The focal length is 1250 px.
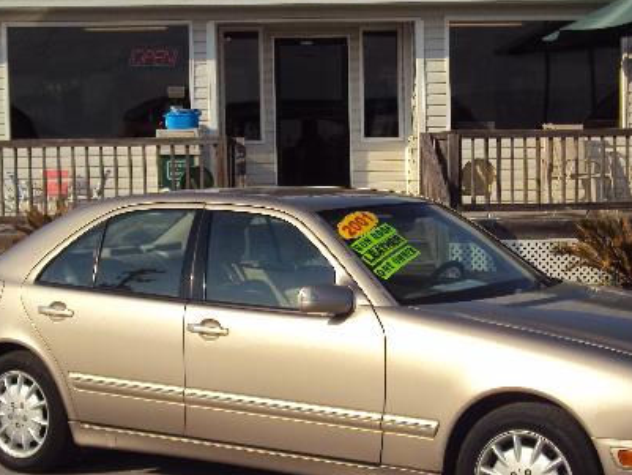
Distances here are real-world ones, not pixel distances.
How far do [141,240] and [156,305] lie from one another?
1.55 ft

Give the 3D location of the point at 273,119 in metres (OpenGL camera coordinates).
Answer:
(-0.54, 1.49, -15.80)

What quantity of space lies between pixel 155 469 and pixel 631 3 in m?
8.89

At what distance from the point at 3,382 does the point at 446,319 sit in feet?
8.52

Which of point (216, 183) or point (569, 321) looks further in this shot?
point (216, 183)

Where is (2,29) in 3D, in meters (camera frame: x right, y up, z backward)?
(-3.79, 2.51, -15.21)

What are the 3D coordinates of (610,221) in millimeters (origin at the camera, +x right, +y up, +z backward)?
(2720, 146, -11452)

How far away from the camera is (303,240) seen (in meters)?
5.86

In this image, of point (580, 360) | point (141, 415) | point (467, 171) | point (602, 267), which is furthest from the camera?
point (467, 171)

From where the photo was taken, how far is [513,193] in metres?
12.5

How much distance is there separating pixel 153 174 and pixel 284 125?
237 centimetres

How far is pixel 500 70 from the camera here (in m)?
15.3

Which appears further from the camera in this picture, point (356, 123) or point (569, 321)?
point (356, 123)

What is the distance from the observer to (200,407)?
5.88 metres

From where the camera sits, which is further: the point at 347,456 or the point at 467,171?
the point at 467,171

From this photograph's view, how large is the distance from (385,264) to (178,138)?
7771mm

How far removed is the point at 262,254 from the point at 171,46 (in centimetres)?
973

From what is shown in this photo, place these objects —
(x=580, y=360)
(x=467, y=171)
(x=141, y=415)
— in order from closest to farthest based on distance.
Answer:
(x=580, y=360) < (x=141, y=415) < (x=467, y=171)

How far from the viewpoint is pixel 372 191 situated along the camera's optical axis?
6.70 metres

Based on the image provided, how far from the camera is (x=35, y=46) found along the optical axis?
50.3 feet

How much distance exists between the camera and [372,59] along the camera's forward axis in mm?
15828

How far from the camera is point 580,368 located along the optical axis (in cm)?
489

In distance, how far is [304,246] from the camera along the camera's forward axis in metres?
5.85
